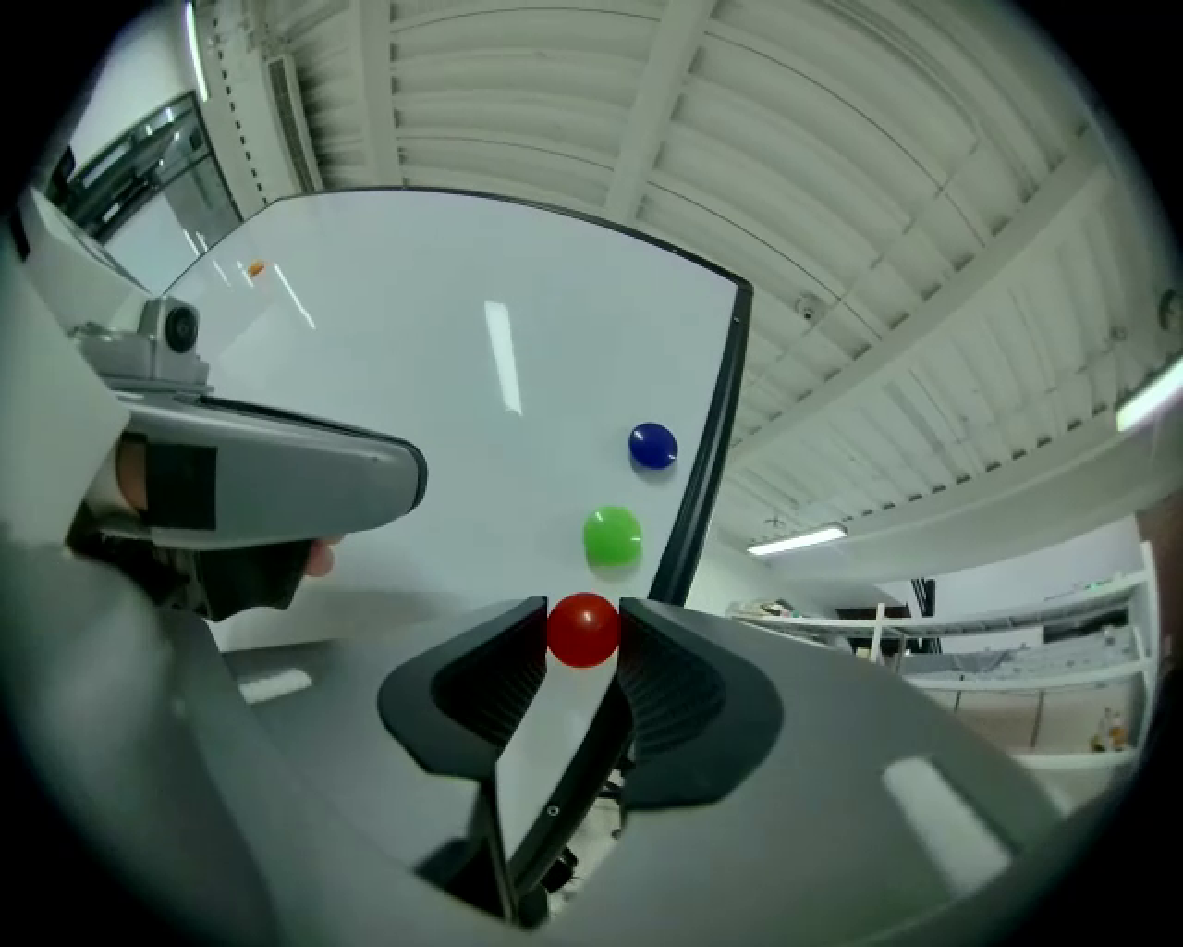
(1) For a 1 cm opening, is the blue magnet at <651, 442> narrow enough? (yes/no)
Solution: No.
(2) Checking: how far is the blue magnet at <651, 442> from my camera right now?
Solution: 0.156 m.
